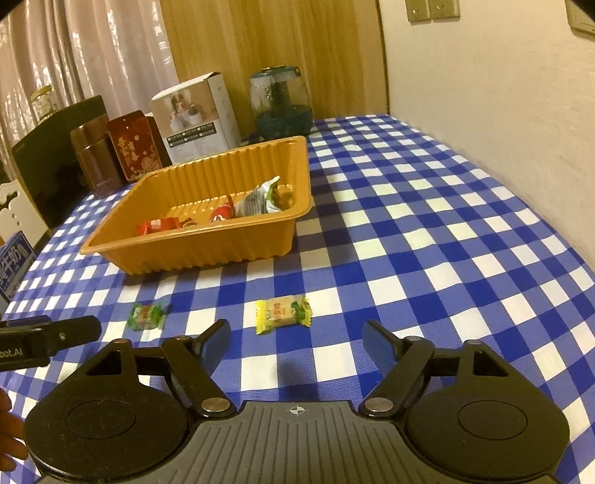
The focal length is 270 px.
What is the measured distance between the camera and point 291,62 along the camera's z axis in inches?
21.04

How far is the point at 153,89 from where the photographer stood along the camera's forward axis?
116.6 centimetres

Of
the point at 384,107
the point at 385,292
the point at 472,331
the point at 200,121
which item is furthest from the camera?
the point at 384,107

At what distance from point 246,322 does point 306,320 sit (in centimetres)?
5.0

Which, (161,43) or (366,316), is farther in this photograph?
(161,43)

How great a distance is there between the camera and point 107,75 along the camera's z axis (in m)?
1.03

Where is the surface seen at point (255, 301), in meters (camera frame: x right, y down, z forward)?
(-0.037, 0.039, 0.241)

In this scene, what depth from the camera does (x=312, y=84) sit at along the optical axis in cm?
57.7

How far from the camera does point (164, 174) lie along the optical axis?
15.57 inches

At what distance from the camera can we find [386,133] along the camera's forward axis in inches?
20.47

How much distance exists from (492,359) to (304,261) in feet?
0.69

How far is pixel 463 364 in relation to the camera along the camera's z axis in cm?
6.8

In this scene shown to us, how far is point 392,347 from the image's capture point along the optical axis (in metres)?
0.09

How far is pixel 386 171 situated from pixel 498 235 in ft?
0.64

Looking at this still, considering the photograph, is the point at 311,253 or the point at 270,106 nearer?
the point at 311,253

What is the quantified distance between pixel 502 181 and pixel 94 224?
72.4 cm

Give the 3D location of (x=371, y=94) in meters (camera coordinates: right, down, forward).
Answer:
(0.189, -0.414, 0.604)

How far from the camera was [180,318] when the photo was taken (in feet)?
0.79

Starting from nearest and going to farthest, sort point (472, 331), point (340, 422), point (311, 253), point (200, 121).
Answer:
point (340, 422), point (472, 331), point (311, 253), point (200, 121)

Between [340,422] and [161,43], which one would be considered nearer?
[340,422]

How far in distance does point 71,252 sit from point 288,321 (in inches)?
17.37

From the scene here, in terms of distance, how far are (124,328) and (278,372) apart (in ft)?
0.57

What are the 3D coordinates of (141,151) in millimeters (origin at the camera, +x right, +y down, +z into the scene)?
(-350, -238, 523)
